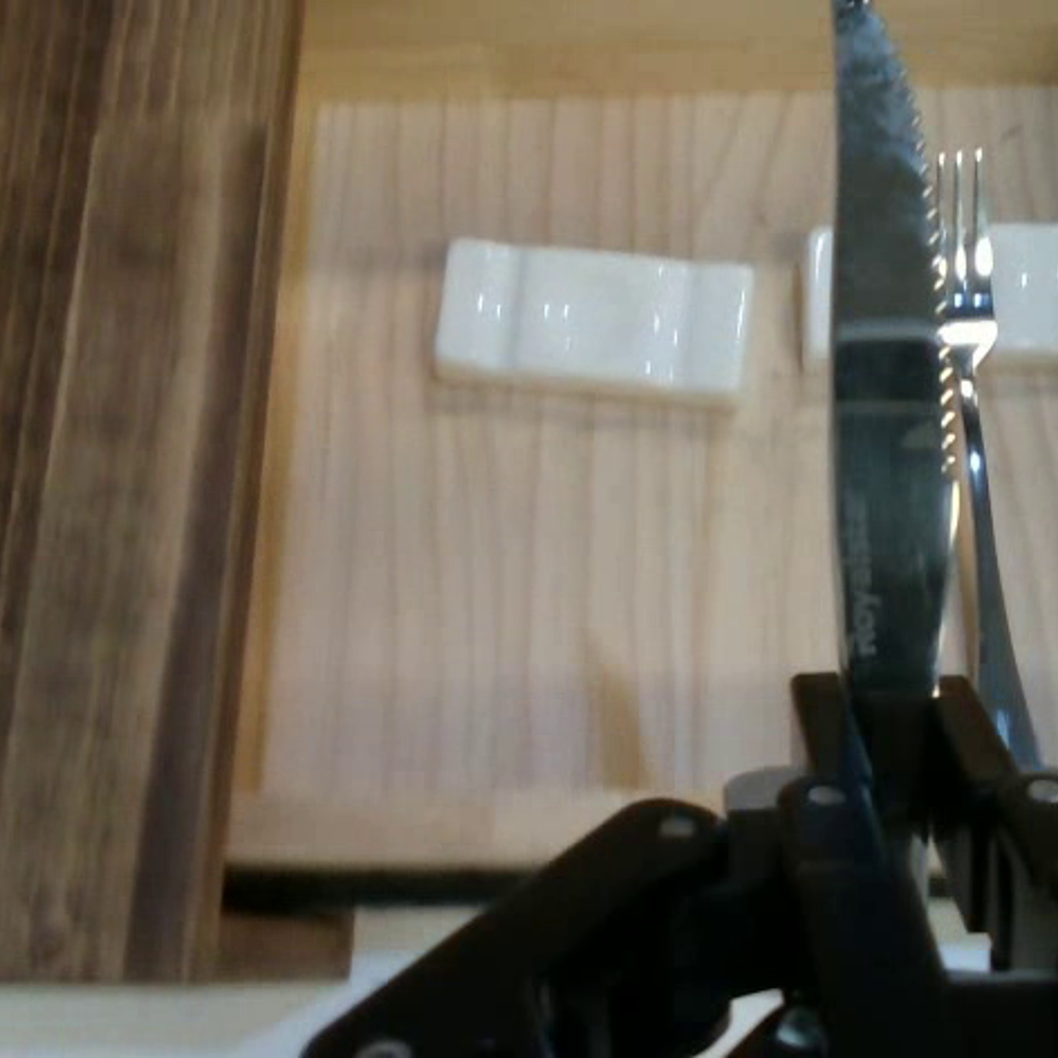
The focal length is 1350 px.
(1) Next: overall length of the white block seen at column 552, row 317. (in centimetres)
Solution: I make the white block seen at column 552, row 317 about 10.2 cm.
